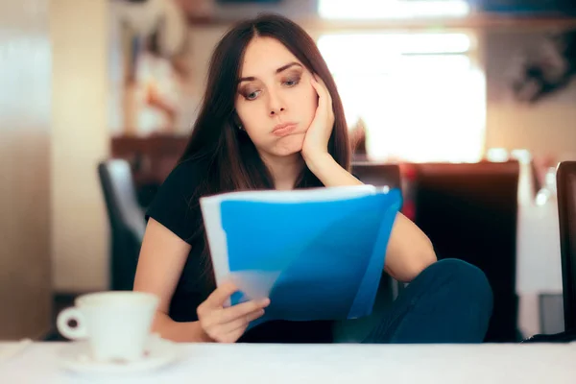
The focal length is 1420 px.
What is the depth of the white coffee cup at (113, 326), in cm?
151.8
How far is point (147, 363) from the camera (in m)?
1.52
